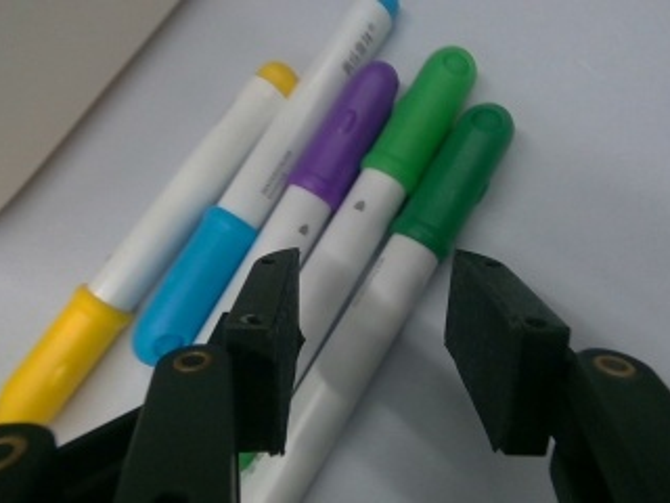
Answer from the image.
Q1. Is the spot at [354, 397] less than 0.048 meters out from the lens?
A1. no

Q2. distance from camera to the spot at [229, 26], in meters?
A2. approximately 0.165 meters

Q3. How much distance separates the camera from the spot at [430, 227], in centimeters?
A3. approximately 12.3 centimeters

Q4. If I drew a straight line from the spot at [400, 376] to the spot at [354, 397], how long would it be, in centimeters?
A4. approximately 1.5 centimeters

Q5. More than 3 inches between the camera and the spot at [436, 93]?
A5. yes

